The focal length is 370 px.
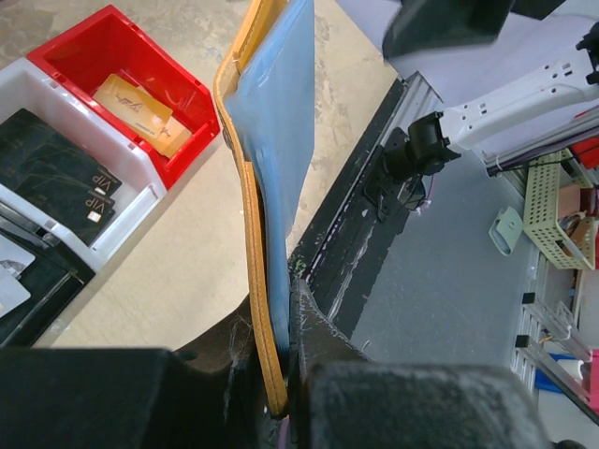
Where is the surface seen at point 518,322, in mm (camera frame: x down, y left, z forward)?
(215, -486, 820)

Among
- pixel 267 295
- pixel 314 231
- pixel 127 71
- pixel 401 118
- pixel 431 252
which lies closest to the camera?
pixel 267 295

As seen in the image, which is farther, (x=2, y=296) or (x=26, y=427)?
(x=2, y=296)

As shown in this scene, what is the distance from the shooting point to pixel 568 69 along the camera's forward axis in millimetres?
447

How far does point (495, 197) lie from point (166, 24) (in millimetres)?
806

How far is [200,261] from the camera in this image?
1.547ft

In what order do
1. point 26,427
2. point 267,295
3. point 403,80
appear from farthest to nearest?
point 403,80 → point 267,295 → point 26,427

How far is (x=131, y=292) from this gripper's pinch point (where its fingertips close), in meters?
0.335

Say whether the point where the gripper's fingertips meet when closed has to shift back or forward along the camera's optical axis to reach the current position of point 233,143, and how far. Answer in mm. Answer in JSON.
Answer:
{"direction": "back", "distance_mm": 56}

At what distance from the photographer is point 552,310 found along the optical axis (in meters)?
0.890

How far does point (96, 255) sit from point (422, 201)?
1.923 feet

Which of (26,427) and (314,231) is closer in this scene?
(26,427)

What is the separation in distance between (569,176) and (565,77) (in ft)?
2.224

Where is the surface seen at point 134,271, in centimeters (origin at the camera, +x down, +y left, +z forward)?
(5.2, 20.0, 42.6)

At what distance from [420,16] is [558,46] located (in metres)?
0.738

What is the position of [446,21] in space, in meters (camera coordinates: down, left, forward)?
(-0.096, -0.067, 0.169)

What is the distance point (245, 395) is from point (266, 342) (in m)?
0.022

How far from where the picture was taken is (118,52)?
1.472ft

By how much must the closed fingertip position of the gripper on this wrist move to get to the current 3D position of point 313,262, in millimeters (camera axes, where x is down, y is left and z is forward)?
(29, -22, 420)

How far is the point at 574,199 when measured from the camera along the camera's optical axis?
0.949 metres

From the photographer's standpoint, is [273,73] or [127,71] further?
[127,71]

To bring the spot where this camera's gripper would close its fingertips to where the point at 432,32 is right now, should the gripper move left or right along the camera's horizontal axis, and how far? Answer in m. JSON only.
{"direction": "right", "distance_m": 0.067}

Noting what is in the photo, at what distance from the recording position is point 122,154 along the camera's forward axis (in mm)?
392

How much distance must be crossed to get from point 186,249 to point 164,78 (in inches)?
8.59

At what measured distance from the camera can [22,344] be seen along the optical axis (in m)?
0.326

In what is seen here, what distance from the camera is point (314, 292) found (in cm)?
55.2

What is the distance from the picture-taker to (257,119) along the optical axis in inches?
3.80
